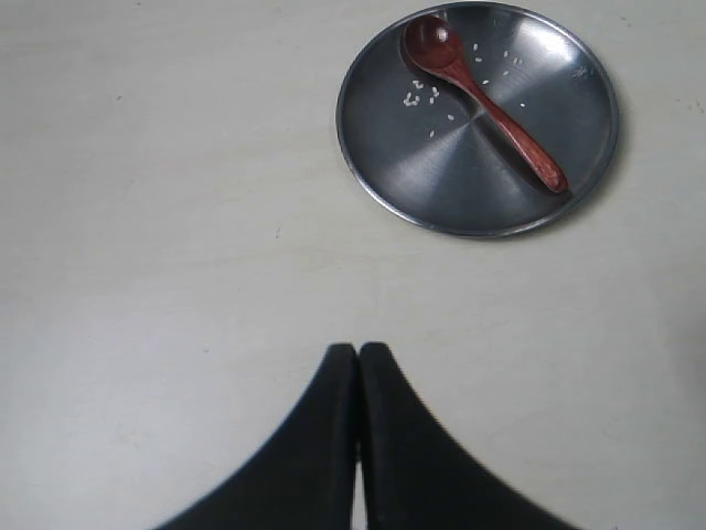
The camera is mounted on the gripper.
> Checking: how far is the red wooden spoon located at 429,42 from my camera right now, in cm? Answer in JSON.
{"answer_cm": 43.1}
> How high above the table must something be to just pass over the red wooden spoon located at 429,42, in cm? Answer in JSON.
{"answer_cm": 1.7}
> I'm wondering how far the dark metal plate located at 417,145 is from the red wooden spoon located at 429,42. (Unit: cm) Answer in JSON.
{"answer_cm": 8.9}
